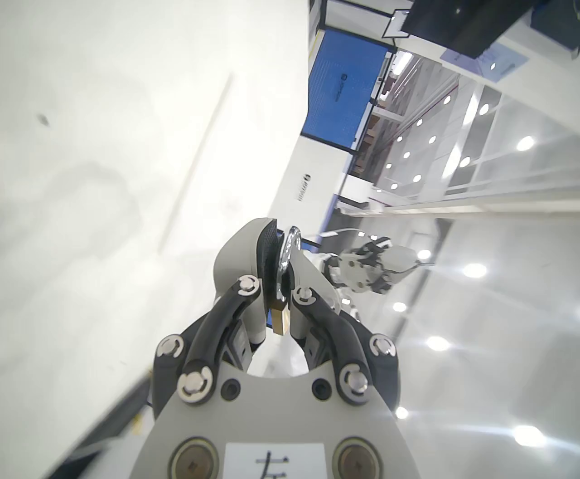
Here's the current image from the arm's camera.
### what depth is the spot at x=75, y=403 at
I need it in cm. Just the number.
17.7

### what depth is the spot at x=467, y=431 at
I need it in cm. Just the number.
452.5

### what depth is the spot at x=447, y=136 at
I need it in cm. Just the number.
725.1

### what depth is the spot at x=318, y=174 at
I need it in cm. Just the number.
306.5

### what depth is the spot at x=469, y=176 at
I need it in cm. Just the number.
660.6

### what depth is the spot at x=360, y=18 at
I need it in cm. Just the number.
247.4

